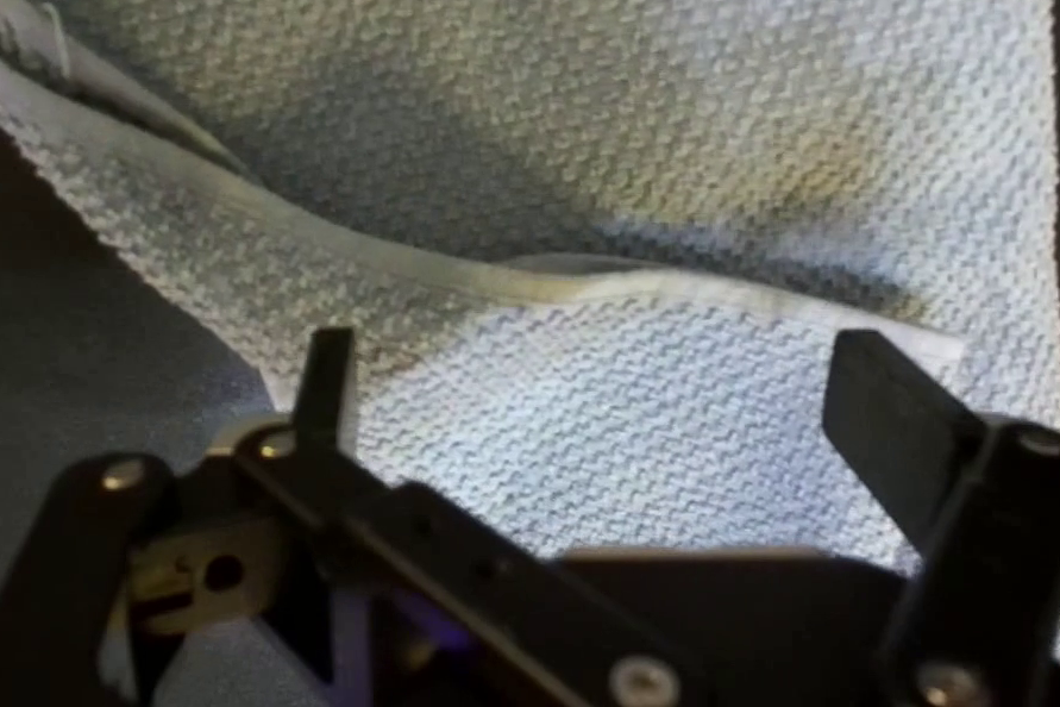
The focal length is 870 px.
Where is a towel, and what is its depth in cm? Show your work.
Position in the image: (576, 116)
Endpoints: (74, 208), (1054, 208)
Span in the image = 1054 - 74 = 980 px
Real span ≈ 21.0 cm
Depth = focal length * real span / span in the image = 870 * 21.0 / 980 = 18.6 cm
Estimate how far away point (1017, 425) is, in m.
0.122
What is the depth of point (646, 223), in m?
0.190
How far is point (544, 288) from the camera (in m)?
0.180
